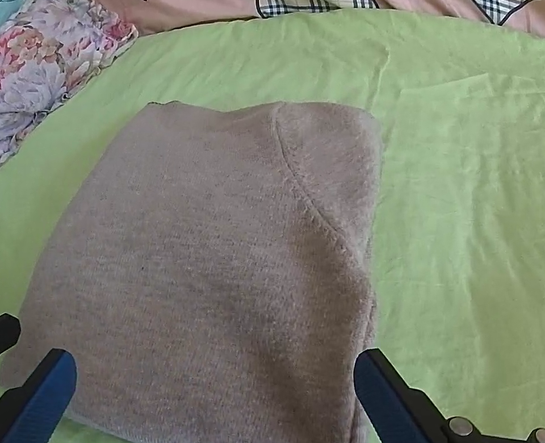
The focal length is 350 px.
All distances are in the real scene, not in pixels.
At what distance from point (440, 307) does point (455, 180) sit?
127 mm

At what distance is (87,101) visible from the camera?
498 millimetres

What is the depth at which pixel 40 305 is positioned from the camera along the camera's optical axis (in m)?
0.184

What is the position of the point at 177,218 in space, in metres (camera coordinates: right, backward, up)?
(-0.056, -0.204, 0.002)

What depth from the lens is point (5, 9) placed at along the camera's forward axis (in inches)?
16.83

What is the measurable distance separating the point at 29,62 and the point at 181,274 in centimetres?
55.1

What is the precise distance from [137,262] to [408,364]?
0.557 ft

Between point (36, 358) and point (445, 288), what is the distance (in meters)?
0.268

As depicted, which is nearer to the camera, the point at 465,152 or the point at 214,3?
the point at 465,152

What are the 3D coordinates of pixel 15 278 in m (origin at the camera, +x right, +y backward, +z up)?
(-0.238, -0.260, -0.049)

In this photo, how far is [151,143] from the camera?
0.850 feet

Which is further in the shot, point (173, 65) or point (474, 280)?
point (173, 65)

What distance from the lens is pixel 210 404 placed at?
0.464 feet

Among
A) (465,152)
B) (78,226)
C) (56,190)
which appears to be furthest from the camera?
(56,190)

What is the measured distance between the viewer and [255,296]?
169mm

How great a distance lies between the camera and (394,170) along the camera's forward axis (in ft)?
0.946

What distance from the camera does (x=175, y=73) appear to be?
45.9cm

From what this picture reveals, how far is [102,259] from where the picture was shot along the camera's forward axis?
0.193 m

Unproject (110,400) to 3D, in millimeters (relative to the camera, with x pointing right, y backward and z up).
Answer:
(-78, -145, -89)

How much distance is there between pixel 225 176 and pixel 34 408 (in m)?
0.181

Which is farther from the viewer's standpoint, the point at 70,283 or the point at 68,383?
the point at 70,283

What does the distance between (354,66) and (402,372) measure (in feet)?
1.132

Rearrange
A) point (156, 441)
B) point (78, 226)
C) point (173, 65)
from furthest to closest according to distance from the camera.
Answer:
point (173, 65), point (78, 226), point (156, 441)
